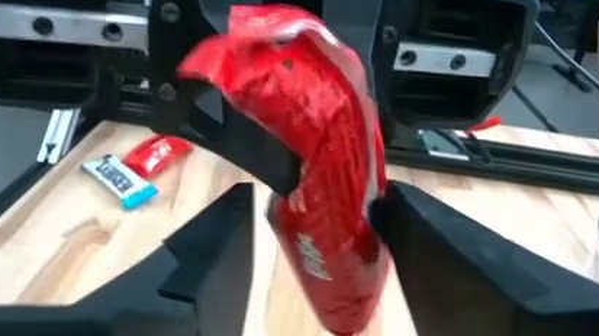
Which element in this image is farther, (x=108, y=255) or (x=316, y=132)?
(x=108, y=255)

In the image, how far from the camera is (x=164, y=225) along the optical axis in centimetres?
41.2

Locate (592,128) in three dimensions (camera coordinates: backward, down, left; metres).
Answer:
(-2.978, -0.254, -1.845)

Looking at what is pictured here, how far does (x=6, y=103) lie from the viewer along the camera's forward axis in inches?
5.96

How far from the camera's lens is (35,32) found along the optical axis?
5.39 inches

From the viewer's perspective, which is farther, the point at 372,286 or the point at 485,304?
the point at 372,286

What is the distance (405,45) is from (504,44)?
40 millimetres

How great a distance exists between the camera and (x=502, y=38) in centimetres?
17.4

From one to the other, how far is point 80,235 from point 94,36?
288mm

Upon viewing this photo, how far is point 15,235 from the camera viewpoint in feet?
1.226

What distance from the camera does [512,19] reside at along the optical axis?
0.554 ft

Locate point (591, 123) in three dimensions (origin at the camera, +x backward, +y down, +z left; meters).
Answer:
(-3.057, -0.289, -1.886)

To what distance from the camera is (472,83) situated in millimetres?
190

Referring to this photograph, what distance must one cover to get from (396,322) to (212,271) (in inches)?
12.46

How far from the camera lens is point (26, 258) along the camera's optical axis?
0.355 metres

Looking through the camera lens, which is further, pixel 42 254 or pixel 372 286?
pixel 42 254

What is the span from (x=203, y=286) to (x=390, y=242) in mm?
55

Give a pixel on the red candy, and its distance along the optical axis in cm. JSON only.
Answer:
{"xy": [314, 125], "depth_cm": 8.3}
